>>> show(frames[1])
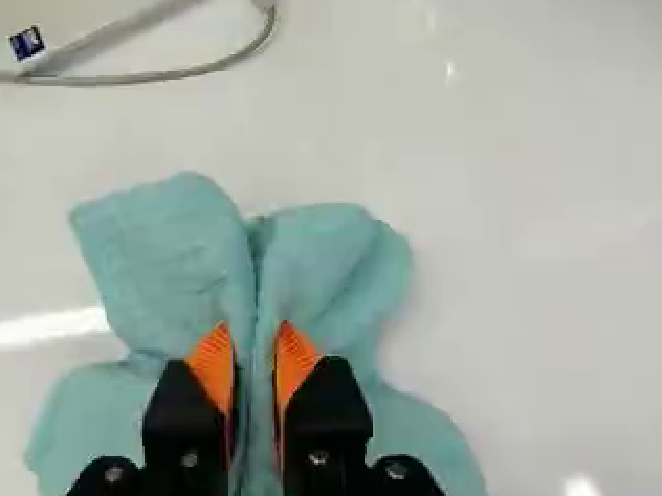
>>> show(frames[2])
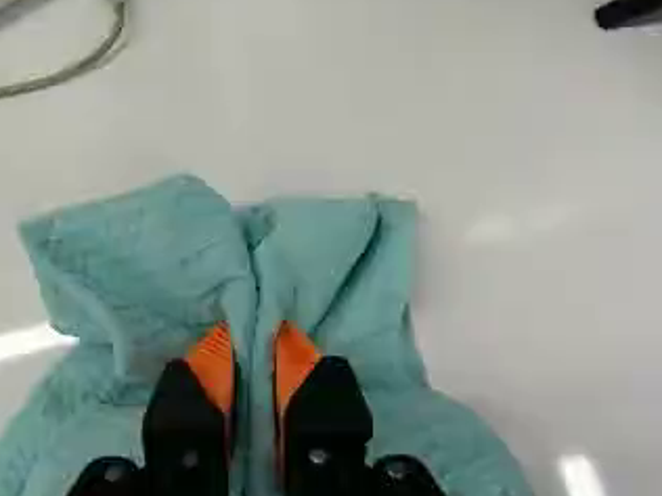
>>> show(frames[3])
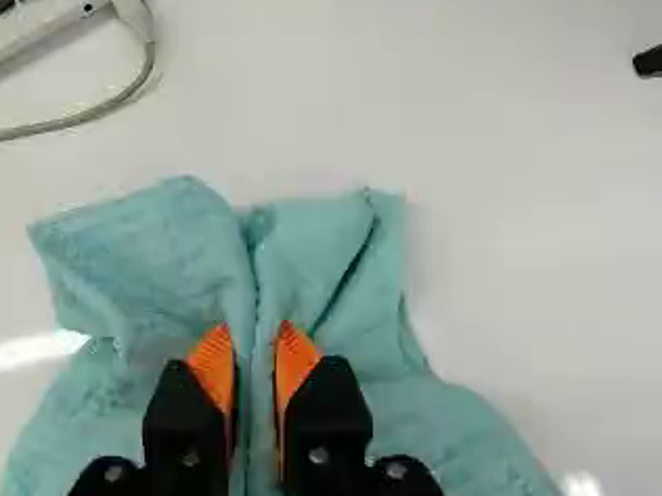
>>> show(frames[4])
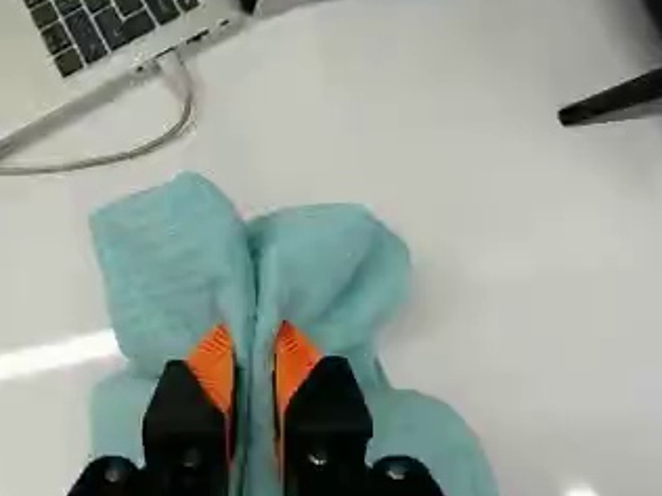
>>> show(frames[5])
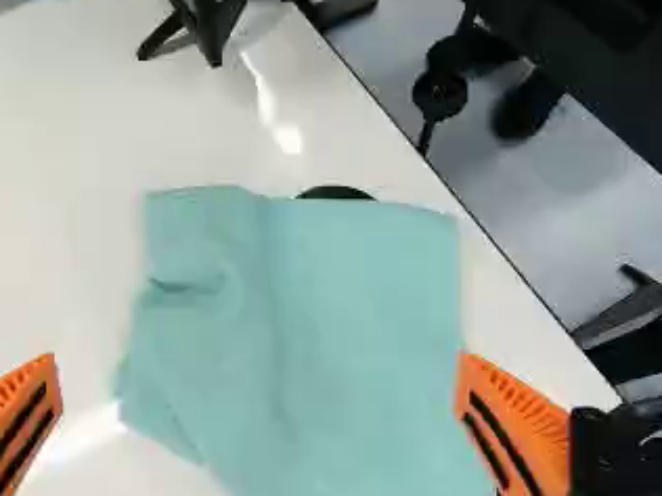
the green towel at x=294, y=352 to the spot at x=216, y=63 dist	22.9 cm
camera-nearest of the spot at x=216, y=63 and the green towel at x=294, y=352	the green towel at x=294, y=352
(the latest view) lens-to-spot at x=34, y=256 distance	34.6 cm
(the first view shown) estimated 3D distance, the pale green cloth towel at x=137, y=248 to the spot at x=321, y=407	10.3 cm
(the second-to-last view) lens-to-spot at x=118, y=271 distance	19.1 cm
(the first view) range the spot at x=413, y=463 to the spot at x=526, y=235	18.1 cm
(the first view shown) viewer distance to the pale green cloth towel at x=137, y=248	19.3 cm
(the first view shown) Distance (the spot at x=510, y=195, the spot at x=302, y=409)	19.3 cm
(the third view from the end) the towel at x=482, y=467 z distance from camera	20.0 cm
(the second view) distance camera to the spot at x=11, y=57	23.2 cm
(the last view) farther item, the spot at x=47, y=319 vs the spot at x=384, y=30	the spot at x=384, y=30
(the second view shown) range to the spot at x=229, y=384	14.7 cm
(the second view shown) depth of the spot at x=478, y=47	25.2 cm
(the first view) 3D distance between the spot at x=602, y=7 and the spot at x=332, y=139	17.5 cm
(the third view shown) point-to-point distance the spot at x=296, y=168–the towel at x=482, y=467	14.5 cm
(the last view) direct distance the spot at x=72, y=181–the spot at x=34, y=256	6.9 cm
